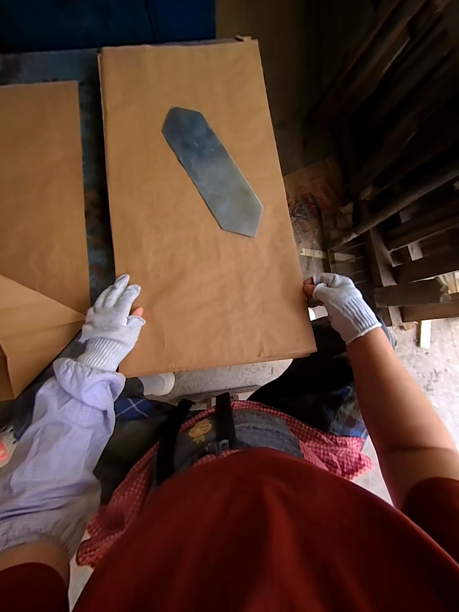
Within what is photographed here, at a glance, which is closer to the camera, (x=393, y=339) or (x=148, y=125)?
(x=148, y=125)

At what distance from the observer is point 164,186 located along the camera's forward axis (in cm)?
44.7

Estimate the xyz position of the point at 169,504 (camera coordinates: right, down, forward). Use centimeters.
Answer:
(-6.1, 20.2, 22.0)

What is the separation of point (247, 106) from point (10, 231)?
0.581m

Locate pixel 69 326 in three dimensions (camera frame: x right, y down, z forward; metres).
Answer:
(-0.323, 0.041, 0.436)

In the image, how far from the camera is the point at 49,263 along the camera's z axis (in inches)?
17.80

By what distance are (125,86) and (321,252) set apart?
0.838 meters

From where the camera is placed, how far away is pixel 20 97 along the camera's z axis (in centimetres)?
47.6

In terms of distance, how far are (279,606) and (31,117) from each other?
0.843 meters

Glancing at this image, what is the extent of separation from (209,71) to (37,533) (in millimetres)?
838

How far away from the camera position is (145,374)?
39.6cm

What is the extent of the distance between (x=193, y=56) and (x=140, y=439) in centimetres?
84.1

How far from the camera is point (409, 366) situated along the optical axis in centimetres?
90.0

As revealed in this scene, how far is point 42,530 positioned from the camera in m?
0.231

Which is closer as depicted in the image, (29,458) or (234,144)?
(29,458)

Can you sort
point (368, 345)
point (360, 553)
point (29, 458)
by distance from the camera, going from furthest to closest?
point (368, 345) > point (29, 458) > point (360, 553)

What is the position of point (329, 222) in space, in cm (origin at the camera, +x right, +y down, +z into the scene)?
(45.0, -37.6, 97.6)

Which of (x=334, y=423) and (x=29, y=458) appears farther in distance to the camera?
(x=334, y=423)

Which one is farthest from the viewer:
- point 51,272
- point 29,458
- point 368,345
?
point 51,272

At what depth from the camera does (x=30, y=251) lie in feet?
1.479

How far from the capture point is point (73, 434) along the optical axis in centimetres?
28.6

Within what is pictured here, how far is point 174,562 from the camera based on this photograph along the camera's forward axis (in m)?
0.167

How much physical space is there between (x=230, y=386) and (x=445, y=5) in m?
1.437
